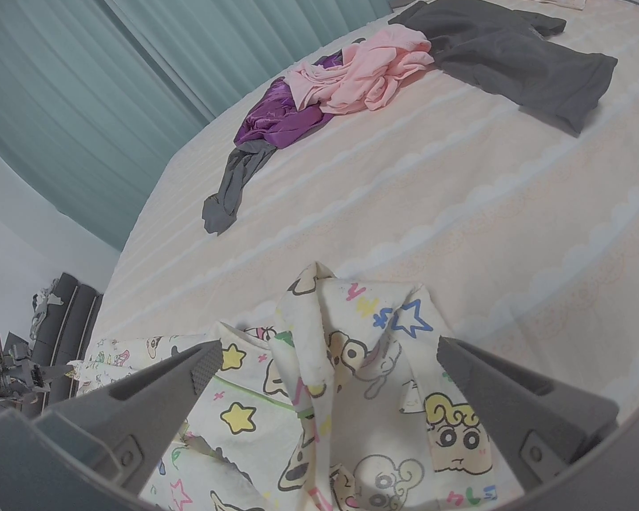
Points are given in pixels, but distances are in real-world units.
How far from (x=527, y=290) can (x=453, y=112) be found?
0.677 feet

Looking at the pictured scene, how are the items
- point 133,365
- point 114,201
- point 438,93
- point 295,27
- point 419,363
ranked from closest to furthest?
1. point 419,363
2. point 438,93
3. point 133,365
4. point 295,27
5. point 114,201

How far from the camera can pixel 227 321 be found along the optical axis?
221 mm

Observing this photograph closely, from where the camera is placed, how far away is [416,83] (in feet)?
0.877

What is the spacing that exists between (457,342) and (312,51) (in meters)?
1.608

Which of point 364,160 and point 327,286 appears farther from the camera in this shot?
point 364,160

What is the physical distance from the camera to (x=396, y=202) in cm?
18.8

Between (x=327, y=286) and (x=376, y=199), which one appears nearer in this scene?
(x=327, y=286)

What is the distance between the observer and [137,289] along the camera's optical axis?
1.295 ft

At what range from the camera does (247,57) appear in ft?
3.364

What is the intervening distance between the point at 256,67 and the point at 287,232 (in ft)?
4.665

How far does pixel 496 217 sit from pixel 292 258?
173 millimetres

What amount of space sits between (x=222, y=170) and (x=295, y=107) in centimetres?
21.1

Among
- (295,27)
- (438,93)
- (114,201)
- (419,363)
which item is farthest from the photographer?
(114,201)

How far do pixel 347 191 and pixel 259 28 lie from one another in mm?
1442

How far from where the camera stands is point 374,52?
9.55 inches

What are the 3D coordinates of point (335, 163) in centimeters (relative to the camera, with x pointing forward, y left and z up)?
(26.2, -2.0, 11.1)

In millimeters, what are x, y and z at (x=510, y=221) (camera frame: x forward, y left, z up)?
(129, -131, 21)

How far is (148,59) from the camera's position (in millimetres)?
858

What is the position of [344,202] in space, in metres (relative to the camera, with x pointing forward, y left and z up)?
(0.220, -0.025, 0.052)

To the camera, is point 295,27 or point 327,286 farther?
point 295,27

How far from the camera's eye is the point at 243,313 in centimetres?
21.5

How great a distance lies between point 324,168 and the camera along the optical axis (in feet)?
0.882
